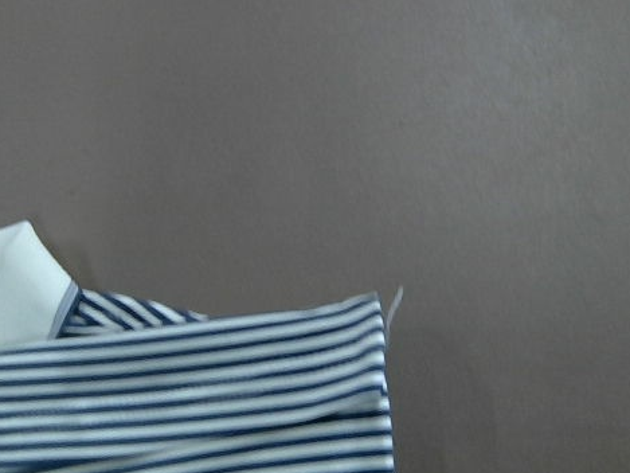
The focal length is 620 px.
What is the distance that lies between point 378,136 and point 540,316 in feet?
0.313

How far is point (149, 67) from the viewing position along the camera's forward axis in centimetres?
28.9

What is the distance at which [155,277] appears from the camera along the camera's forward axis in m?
0.259

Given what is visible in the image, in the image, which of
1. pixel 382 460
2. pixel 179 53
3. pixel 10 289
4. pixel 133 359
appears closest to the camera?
pixel 382 460

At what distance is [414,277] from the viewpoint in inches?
9.62

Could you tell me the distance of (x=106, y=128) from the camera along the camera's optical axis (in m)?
0.283

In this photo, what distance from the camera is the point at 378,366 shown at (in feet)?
0.728

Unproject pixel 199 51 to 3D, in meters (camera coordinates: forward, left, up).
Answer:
(0.288, 0.054, 0.087)

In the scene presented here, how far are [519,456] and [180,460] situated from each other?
0.119 metres

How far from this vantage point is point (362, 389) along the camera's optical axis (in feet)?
0.725

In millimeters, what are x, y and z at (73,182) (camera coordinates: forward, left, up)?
(278, 111, 25)

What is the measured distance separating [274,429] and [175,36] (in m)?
0.186

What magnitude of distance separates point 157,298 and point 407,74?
14.3cm

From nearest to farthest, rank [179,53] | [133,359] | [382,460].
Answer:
[382,460] → [133,359] → [179,53]

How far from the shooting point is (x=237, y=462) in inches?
8.74

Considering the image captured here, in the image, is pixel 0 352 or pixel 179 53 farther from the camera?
pixel 179 53

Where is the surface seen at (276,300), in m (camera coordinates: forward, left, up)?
(0.249, 0.016, -0.026)

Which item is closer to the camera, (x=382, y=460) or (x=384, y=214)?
(x=382, y=460)

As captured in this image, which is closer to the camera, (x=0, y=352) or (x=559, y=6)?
(x=0, y=352)

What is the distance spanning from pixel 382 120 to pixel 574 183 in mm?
79

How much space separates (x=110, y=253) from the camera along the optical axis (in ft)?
0.869

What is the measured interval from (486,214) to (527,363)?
0.058 metres

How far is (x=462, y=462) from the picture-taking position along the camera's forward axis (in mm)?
223
